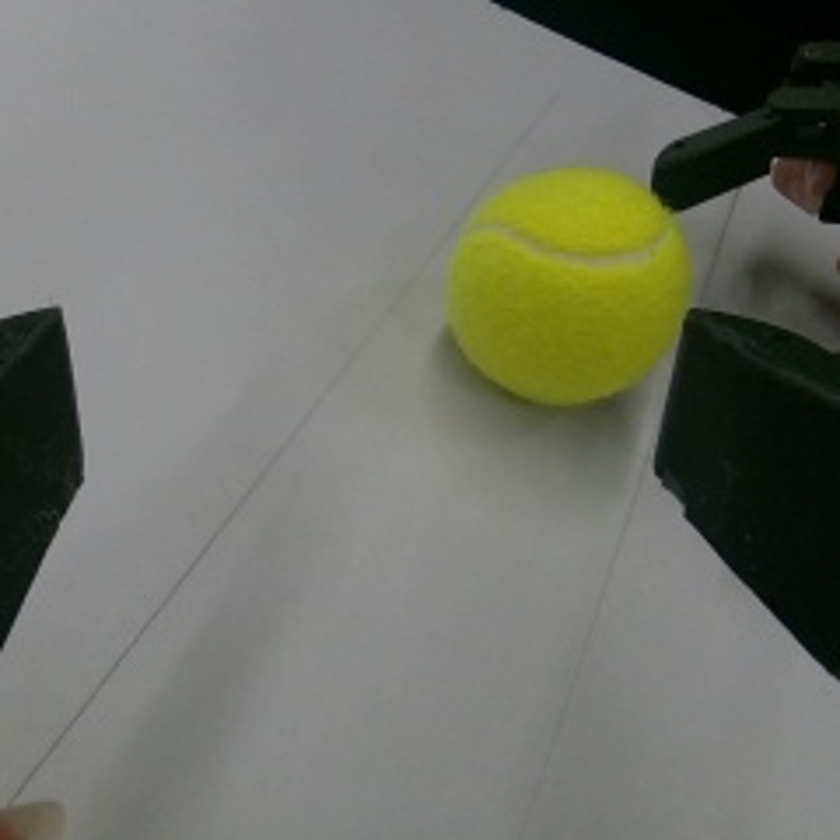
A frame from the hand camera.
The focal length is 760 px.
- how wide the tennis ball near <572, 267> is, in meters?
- 0.063 meters
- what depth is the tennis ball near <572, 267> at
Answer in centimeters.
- 18.9 centimeters
